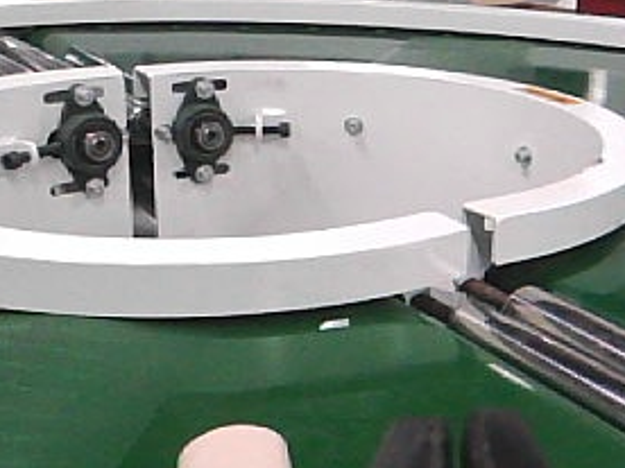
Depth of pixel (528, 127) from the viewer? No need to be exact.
105 cm
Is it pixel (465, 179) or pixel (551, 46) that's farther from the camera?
pixel (551, 46)
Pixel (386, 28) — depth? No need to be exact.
174 cm
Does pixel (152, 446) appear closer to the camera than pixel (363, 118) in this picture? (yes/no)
yes
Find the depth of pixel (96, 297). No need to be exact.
63 cm
